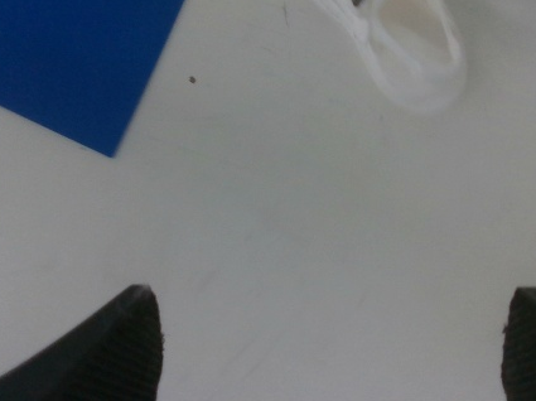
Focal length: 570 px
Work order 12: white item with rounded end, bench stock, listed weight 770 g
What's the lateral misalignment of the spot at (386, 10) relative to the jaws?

right 3.6 cm

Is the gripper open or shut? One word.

Open

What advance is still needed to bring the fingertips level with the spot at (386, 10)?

21.6 cm

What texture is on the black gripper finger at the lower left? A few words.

Fine parallel ridges

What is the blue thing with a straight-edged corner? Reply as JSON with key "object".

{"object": "flat blue sheet"}

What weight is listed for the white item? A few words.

770 g

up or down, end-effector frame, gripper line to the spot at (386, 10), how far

up 4.6 cm

